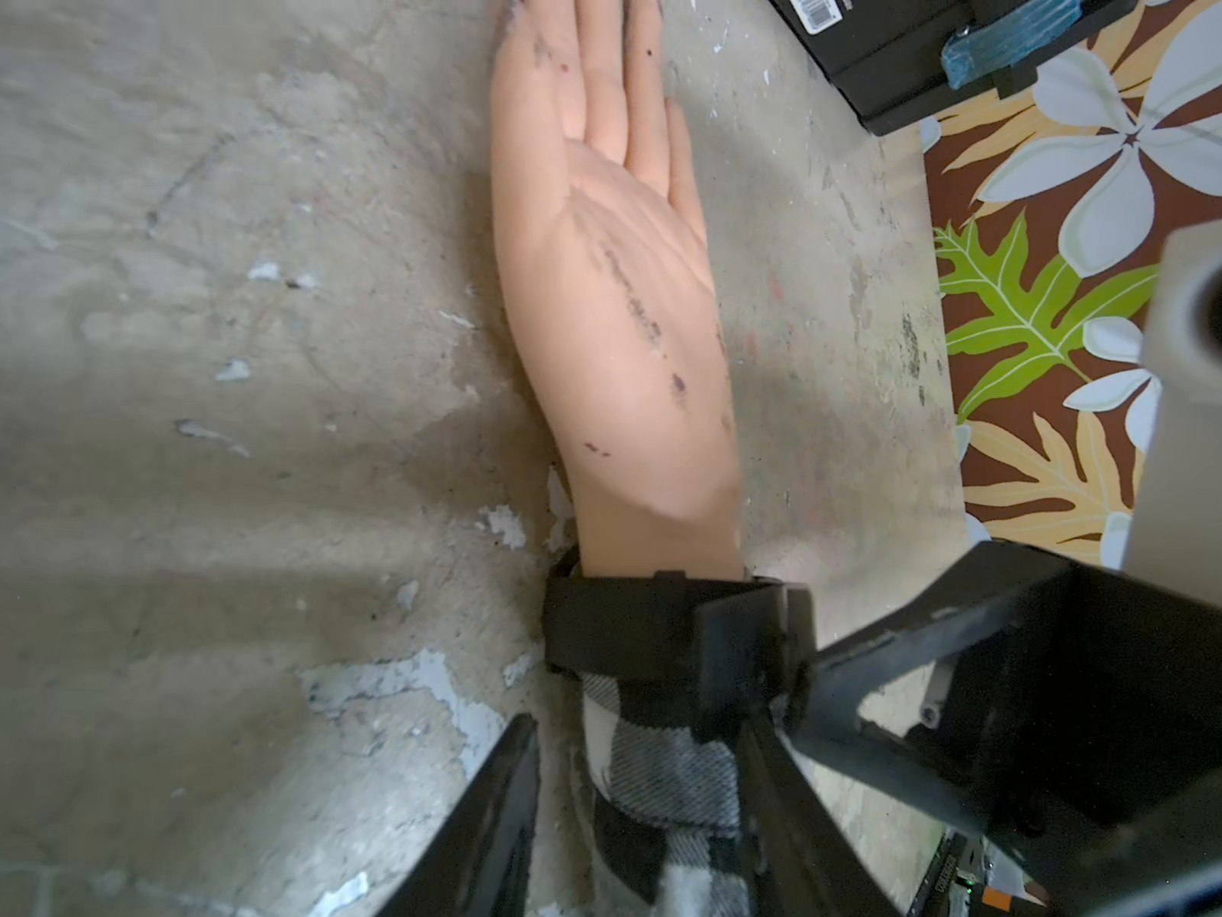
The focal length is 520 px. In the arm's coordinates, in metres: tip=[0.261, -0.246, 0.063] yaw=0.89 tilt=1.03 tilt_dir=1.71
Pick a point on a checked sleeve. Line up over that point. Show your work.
Checked sleeve: pixel (668, 782)
Going straight down, the gripper lands at: (486, 700)
Gap right in the image: about 0.019 m
Gap up in the image: about -0.013 m
Image right, in the arm's axes = (cos(yaw), sin(yaw)) = (cos(0.89), sin(0.89)) = (0.629, 0.777)
Image up, in the arm's axes = (-sin(yaw), cos(yaw)) = (-0.777, 0.629)
Move = gap right * image right + gap up * image up = 0.019 * (0.629, 0.777) + (-0.013) * (-0.777, 0.629) = (0.022, 0.007) m
Goal = tip + move = (0.261, -0.246) + (0.022, 0.007) = (0.283, -0.239) m
Length of the move = sqrt(0.022^2 + 0.007^2) = 0.023 m
Lined up already (within 0.02 m)? 0.023 >= 0.02, so no
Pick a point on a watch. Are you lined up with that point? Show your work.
Watch: pixel (623, 631)
Going straight down, the gripper lands at: (486, 700)
Gap right in the image: about 0.011 m
Gap up in the image: about 0.017 m
Image right, in the arm's axes = (cos(yaw), sin(yaw)) = (cos(0.89), sin(0.89)) = (0.629, 0.777)
Image up, in the arm's axes = (-sin(yaw), cos(yaw)) = (-0.777, 0.629)
Move = gap right * image right + gap up * image up = 0.011 * (0.629, 0.777) + 0.017 * (-0.777, 0.629) = (-0.006, 0.019) m
Goal = tip + move = (0.261, -0.246) + (-0.006, 0.019) = (0.255, -0.227) m
Length of the move = sqrt((-0.006)^2 + 0.019^2) = 0.01992 m
Lined up (within 0.02 m)? 0.01992 < 0.02, so yes
